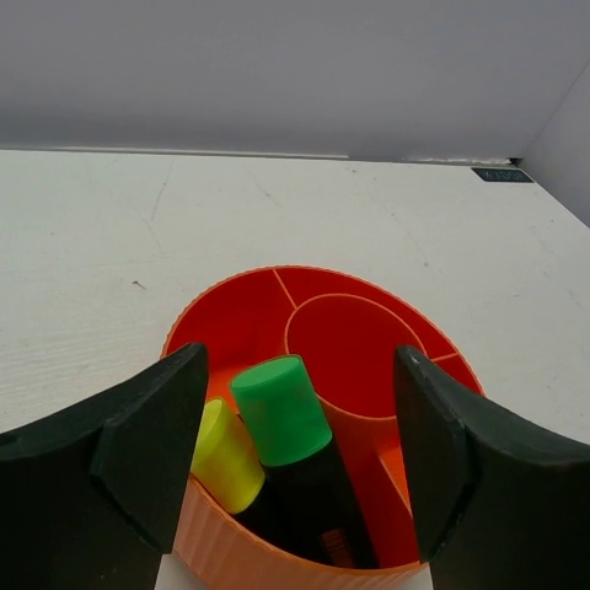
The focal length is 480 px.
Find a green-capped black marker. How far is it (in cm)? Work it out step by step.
Pixel: (273, 393)
Edges: (272, 484), (339, 456)
Span in the image = √((339 − 272)² + (484 − 456)²) = 73 px
True span ≈ 2.4 cm
Depth = focal length × true span / span in the image = 480 × 2.4 / 73 = 15.8 cm
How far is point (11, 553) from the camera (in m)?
0.06
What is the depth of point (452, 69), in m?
0.59
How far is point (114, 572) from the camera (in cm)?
8.7
